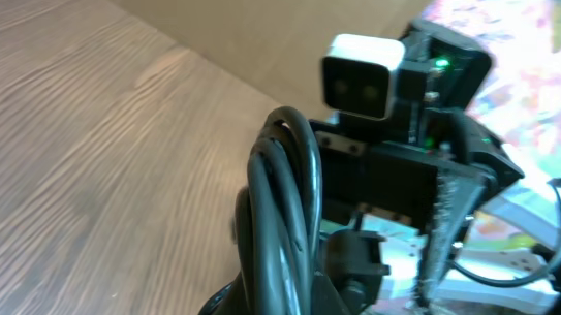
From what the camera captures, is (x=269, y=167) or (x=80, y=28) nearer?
(x=269, y=167)

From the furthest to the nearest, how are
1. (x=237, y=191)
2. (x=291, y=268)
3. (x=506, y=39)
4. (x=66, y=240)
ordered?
(x=506, y=39), (x=237, y=191), (x=66, y=240), (x=291, y=268)

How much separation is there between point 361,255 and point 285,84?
22.26 inches

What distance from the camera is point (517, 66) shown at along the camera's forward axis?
81.1 centimetres

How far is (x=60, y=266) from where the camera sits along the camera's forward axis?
0.37 metres

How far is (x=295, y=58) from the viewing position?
82.6 cm

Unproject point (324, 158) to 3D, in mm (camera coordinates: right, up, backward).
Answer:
(31, -1, -235)

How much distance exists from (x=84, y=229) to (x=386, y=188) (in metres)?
0.37

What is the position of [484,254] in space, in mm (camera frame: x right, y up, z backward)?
(248, -118, -402)

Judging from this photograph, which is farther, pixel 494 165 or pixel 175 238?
pixel 175 238

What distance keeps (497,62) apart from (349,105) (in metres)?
0.81

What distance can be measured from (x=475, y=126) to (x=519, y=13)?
65.2 cm

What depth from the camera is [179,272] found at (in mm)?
443

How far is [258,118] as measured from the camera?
0.80 meters

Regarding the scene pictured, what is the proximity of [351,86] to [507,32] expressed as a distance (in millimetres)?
797

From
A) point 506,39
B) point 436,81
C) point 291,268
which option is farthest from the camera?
point 506,39

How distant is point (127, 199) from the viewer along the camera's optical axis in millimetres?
470

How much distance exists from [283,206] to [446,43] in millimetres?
212

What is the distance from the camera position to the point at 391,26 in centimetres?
75.6

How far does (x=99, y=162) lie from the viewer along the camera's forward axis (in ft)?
1.59

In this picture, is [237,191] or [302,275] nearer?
[302,275]

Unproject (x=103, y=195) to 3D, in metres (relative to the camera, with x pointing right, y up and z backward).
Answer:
(-0.236, -0.051, -0.456)

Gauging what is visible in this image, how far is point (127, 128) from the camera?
21.84 inches
